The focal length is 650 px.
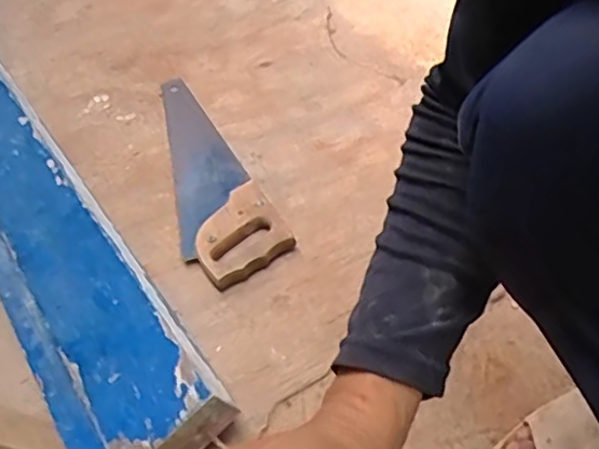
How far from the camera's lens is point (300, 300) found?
0.74 metres

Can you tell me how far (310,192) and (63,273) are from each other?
329 millimetres

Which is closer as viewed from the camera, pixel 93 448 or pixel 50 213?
pixel 93 448

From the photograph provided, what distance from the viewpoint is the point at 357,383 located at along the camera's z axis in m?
0.33

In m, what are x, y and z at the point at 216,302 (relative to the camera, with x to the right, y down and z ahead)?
(-0.094, 0.090, 0.765)

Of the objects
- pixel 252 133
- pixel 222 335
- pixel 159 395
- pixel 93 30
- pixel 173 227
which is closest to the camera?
pixel 159 395

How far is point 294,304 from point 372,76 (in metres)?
0.53

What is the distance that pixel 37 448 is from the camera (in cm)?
58.0

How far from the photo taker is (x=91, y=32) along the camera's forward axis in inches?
52.42

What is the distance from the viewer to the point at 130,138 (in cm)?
105.7

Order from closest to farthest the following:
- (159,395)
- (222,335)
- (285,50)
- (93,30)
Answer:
1. (159,395)
2. (222,335)
3. (285,50)
4. (93,30)

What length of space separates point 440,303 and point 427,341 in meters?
0.02

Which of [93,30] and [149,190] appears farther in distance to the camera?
[93,30]

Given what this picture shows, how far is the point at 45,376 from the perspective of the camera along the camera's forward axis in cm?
66.7

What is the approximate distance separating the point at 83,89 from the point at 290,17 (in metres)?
0.42

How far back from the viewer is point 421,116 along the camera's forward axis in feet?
1.32

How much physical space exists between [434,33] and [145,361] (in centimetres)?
80.4

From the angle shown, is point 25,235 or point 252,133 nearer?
point 25,235

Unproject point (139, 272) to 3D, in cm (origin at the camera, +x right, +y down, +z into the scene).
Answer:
(-16.6, 5.0, 70.6)

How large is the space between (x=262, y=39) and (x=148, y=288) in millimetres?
708

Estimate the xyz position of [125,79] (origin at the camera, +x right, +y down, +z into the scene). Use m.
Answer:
(-0.306, -0.259, 1.194)

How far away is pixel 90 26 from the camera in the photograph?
1.36 m

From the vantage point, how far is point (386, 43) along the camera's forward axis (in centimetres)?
118.2
